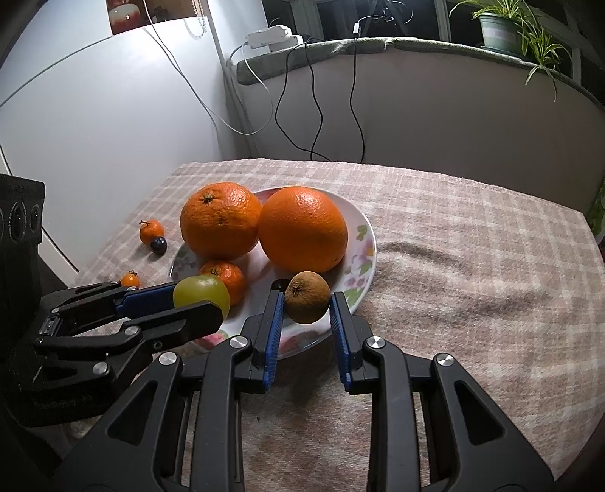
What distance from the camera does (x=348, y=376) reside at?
67mm

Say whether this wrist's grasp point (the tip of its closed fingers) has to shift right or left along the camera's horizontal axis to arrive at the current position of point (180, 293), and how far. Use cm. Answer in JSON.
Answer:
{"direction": "left", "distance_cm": 7.0}

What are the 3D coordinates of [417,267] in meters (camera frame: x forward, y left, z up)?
(0.177, -0.095, -0.023)

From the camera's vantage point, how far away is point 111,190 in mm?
353

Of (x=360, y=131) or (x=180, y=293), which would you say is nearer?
(x=180, y=293)

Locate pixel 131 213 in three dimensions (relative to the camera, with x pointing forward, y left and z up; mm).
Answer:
(377, 350, 54)

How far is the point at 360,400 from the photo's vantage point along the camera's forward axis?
115mm

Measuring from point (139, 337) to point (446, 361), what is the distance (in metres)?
0.12

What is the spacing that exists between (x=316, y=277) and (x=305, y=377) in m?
0.07

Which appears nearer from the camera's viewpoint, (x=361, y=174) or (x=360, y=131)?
(x=361, y=174)

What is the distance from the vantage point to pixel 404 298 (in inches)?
6.30

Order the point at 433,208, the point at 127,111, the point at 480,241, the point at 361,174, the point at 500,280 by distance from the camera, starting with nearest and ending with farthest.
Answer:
the point at 500,280, the point at 480,241, the point at 433,208, the point at 361,174, the point at 127,111

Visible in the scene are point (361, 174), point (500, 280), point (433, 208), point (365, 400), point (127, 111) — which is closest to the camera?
point (365, 400)

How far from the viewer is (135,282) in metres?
0.22

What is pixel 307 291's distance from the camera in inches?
4.51

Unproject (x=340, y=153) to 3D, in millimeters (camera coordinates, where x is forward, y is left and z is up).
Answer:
(593, -100, 233)

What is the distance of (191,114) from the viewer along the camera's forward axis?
49.4 cm

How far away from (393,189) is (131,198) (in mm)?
504

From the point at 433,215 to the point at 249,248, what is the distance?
184 mm

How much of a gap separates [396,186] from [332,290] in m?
0.17

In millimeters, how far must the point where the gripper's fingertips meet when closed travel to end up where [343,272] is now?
48

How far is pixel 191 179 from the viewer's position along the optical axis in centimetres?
39.9

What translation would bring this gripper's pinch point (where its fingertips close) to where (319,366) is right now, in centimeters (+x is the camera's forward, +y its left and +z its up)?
(0.8, -0.9, -4.7)

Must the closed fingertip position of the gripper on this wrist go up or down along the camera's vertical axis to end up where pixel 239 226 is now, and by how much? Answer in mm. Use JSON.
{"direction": "up", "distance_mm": 47}

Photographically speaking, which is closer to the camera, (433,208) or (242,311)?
(242,311)

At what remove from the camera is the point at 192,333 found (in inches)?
3.95

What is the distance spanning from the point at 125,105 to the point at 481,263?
63.8 cm
